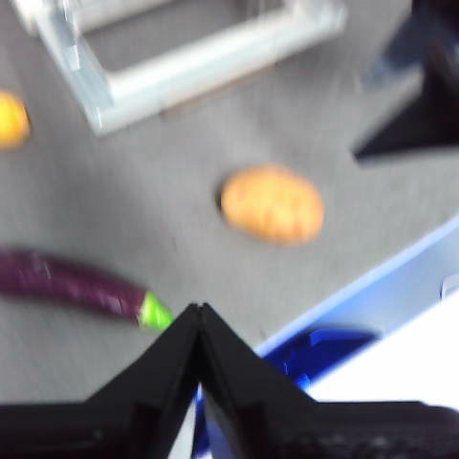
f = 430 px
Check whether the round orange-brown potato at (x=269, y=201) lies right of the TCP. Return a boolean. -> True
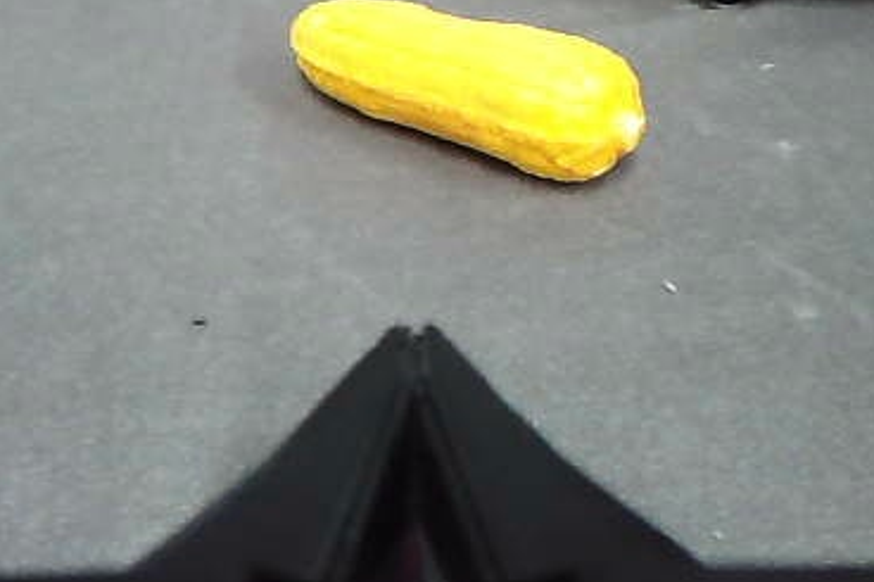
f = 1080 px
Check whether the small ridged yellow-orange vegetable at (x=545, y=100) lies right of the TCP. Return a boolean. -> True
